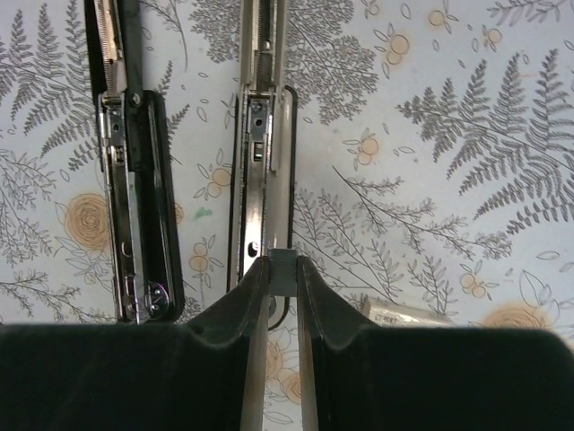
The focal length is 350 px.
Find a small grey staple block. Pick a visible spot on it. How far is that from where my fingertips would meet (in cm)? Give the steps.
Where the fingertips would meet: at (284, 264), depth: about 14.9 cm
Small grey staple block: at (284, 268), depth: about 14.9 cm
Forward = object depth - fingertip depth = 14.9 - 14.9 = 0.0 cm
Right of the fingertips: about 0.0 cm
Down from the fingertips: about 0.1 cm
Total distance = sqrt(forward^2 + right^2 + down^2) = sqrt(0.0^2 + 0.0^2 + 0.1^2) = 0.1 cm
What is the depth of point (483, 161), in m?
0.21
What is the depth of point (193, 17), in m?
0.21
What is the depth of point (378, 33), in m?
0.20
